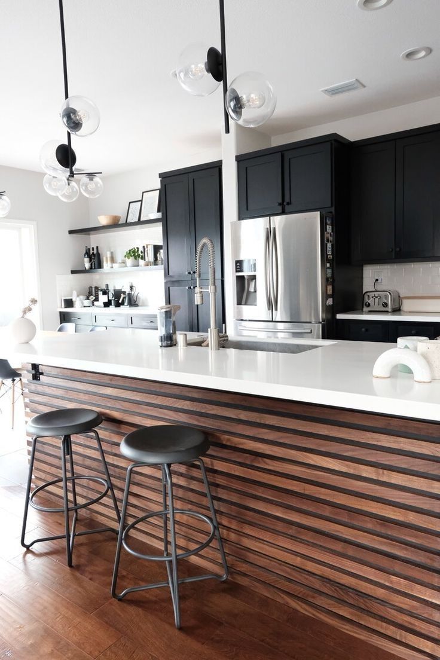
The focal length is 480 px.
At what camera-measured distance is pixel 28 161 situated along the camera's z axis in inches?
230

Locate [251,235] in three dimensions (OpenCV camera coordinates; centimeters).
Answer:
(31, -90, 457)

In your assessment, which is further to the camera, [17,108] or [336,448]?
[17,108]

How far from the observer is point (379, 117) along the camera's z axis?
4.48 meters

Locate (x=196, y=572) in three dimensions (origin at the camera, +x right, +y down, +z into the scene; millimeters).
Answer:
(-104, 1091, 2156)

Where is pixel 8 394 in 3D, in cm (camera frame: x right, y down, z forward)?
(-249, 76, 564)

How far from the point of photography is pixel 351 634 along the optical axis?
1.74 m

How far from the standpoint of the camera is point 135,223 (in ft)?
20.2

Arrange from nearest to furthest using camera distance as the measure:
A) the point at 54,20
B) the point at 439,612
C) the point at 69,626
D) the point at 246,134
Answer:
the point at 439,612 → the point at 69,626 → the point at 54,20 → the point at 246,134

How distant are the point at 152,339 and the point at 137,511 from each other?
96 centimetres

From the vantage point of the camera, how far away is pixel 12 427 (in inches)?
175

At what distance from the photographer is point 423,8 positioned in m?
2.71

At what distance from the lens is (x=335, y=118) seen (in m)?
4.64

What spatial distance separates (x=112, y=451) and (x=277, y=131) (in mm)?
3859

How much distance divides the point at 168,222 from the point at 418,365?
4.32 metres

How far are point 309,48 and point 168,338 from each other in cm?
221

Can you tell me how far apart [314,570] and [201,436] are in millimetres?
654

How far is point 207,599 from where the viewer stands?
196 cm

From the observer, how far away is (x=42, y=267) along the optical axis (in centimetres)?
654

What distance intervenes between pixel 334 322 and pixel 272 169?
1.56m

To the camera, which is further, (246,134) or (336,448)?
(246,134)

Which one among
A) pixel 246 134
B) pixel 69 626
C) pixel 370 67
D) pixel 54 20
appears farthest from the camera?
pixel 246 134

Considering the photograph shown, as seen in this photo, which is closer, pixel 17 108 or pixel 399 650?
pixel 399 650
